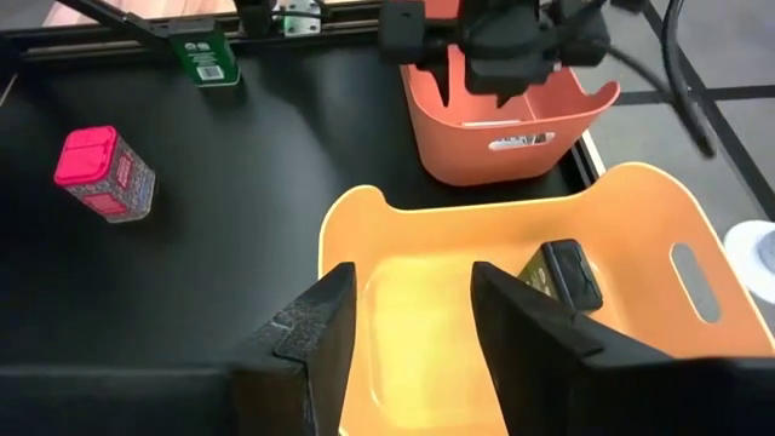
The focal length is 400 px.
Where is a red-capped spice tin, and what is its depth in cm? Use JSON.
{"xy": [103, 173], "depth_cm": 36.8}
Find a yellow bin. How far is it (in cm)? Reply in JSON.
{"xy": [420, 393], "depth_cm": 33.2}
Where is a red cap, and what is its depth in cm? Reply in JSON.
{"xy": [90, 143], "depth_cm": 38.1}
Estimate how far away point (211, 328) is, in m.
0.369
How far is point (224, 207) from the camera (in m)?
0.435
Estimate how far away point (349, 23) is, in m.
0.571
